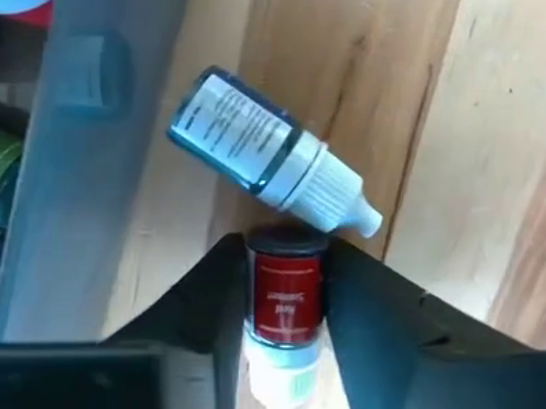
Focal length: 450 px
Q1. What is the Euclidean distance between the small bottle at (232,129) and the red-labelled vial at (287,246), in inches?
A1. Around 1.0 inches.

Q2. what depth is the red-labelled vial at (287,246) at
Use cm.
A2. Around 8.7 centimetres.

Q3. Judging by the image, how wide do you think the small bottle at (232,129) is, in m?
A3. Around 0.014 metres.

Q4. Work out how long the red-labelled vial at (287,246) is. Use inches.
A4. Around 1.0 inches.

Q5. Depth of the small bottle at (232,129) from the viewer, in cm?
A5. Around 7.7 centimetres.

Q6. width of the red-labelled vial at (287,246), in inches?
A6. Around 0.5 inches.

